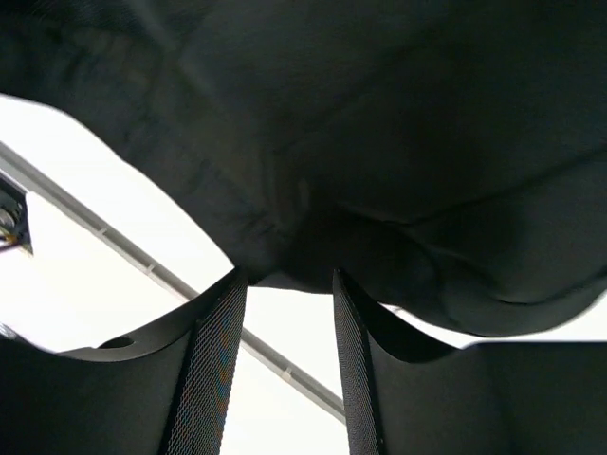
Question: From where this photo was taken, how far away is the spot at (79, 206)?
Answer: 300 mm

Question: Is the spot at (502, 345) in excess of 20 mm from the lens? Answer yes or no.
Answer: yes

Question: Verify: the spot at (63, 124) has smaller depth from the camera than the spot at (107, 110). Answer yes or no.
Answer: no

Question: Distance of the spot at (107, 110) relative to the spot at (502, 345)?
Answer: 220 mm

Question: How far into the scene is the spot at (197, 379), counting from the camera?
Answer: 82 mm

Question: Tell me the distance from the viewpoint to the spot at (25, 319).
Answer: 591 mm

